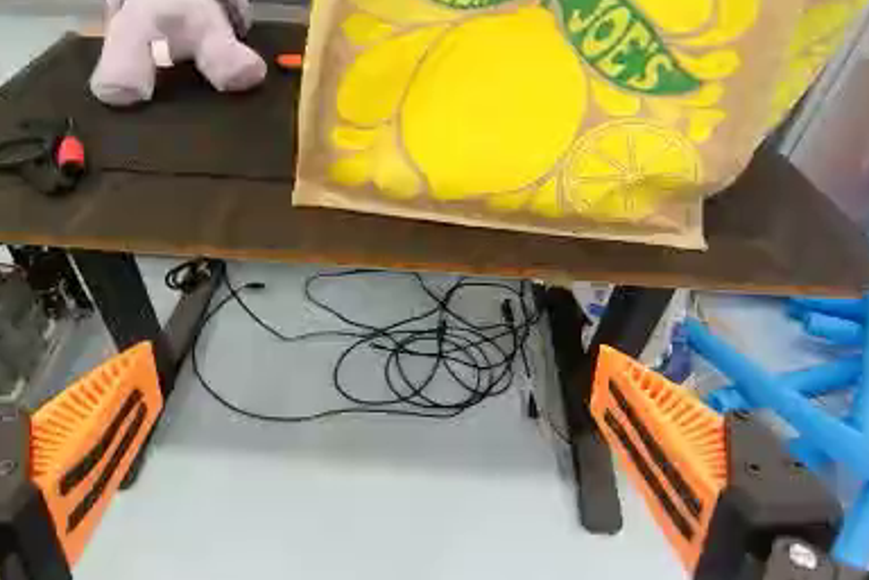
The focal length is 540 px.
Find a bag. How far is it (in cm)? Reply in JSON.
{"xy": [544, 55], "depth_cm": 50.8}
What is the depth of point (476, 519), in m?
0.96
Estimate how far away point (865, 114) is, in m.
1.08
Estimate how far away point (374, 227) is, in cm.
57.4
